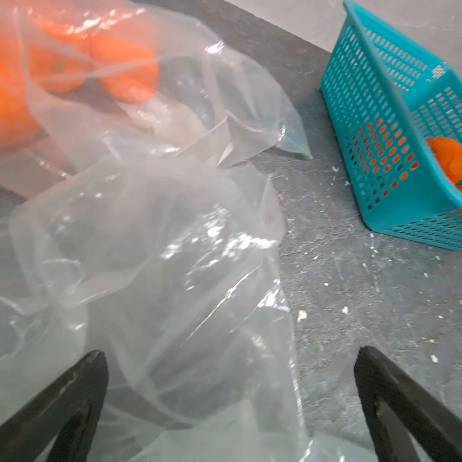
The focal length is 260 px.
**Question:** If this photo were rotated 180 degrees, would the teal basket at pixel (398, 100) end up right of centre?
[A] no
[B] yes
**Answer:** A

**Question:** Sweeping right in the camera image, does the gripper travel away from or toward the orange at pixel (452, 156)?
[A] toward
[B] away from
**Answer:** A

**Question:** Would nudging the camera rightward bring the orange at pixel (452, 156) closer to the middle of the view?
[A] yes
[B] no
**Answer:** A

